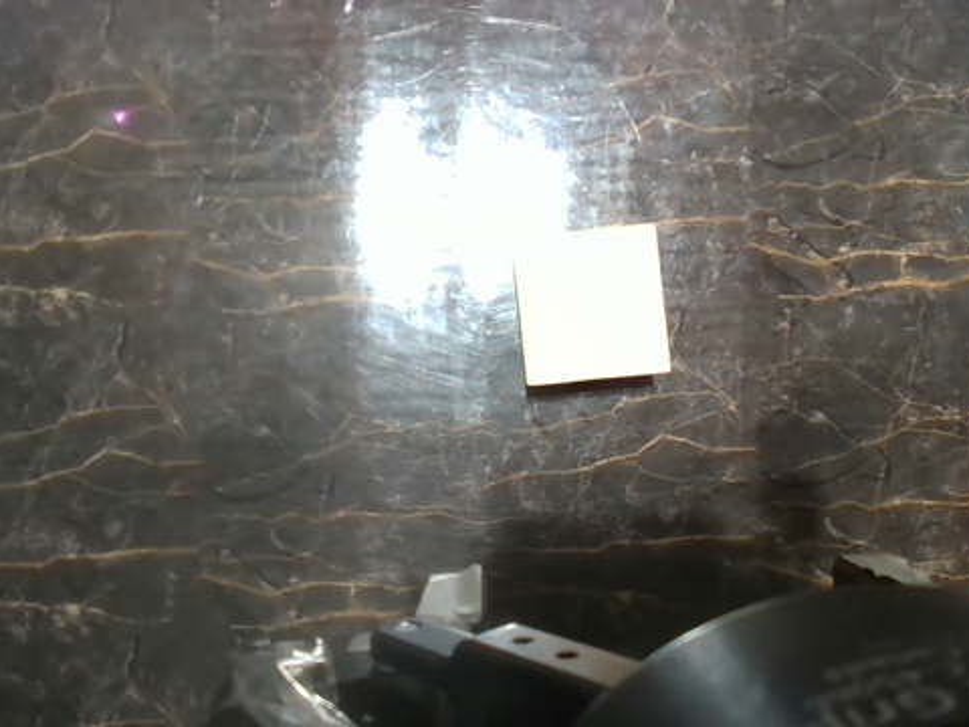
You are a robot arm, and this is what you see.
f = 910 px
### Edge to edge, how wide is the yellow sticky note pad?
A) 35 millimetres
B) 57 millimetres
B

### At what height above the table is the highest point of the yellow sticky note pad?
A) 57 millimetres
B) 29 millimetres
A

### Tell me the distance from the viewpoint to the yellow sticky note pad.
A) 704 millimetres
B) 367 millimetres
B

